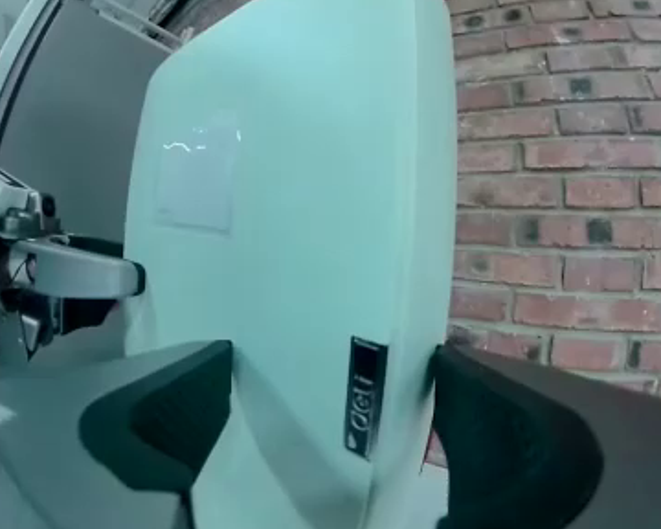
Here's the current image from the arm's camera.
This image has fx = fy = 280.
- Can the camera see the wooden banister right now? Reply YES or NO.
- NO
- Does the surface at (256, 158) lie farther from the camera than the surface at (516, 210)? Reply YES or NO.
- NO
- Tell me how far into the scene the dark strip label sits, measured from the camera. I need it in millimeters. Write "can't see it" for anything that's not in the picture.
- Looks like 71 mm.
- Give a pixel on the pale rectangular label, and its distance along the optical axis in millimeters. Write "can't see it" for anything that's not in the picture.
- (197, 177), 104 mm
